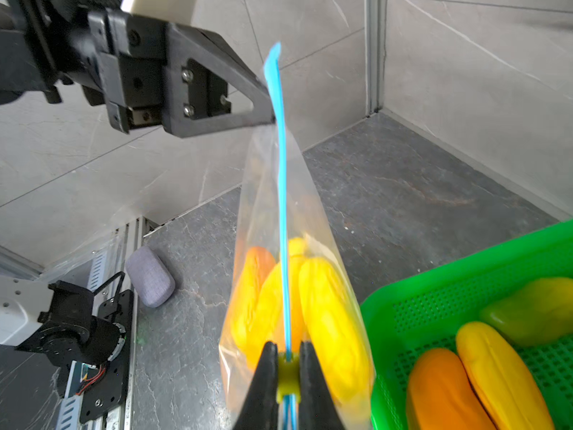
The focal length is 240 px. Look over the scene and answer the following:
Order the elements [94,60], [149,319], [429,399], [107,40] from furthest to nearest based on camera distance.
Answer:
[149,319] > [429,399] > [94,60] > [107,40]

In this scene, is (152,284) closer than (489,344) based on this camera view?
No

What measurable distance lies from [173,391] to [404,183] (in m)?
0.53

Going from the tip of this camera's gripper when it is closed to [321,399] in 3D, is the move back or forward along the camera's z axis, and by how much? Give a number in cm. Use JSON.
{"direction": "back", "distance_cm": 3.1}

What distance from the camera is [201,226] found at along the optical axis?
22.46 inches

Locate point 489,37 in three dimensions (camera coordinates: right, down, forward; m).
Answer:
(0.325, -0.264, 0.376)

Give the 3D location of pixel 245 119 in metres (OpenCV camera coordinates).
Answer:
(-0.027, -0.060, 0.162)

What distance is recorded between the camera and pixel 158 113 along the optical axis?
17.7 centimetres

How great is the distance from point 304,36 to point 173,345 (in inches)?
25.10

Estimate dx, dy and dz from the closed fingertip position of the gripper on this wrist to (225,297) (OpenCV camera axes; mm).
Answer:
(-115, 90, 346)

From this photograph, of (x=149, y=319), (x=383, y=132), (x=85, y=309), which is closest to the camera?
(x=85, y=309)

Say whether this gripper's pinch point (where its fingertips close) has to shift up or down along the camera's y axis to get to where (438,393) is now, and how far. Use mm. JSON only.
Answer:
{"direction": "down", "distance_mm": 120}

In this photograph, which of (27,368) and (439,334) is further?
(27,368)

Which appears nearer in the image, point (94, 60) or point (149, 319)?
point (94, 60)

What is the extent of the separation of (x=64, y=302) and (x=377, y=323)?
437mm

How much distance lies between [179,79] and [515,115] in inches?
19.74

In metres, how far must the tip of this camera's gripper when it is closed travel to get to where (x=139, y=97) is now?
0.17

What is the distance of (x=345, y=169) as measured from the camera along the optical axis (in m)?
0.56

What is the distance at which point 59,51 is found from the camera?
18.8 centimetres

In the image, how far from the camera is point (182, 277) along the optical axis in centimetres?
49.5

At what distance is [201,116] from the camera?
17.8 centimetres

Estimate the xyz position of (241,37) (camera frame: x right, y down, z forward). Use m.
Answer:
(-0.094, -0.343, 0.503)

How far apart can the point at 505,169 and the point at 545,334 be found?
0.963ft

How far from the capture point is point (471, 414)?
224 mm

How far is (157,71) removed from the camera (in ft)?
0.52

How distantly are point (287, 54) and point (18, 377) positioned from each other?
79.9 cm

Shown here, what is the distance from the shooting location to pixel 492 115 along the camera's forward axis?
0.41 metres
